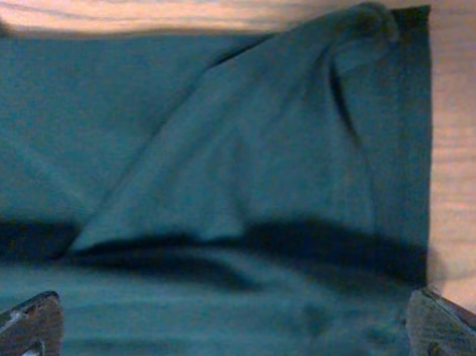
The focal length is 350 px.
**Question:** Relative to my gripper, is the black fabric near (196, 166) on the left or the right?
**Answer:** To center on the black fabric near (196, 166), the arm must translate left.

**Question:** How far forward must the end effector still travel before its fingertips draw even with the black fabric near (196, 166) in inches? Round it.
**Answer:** Along the tool axis, the black fabric near (196, 166) sits beyond the tool tip by 6 in.

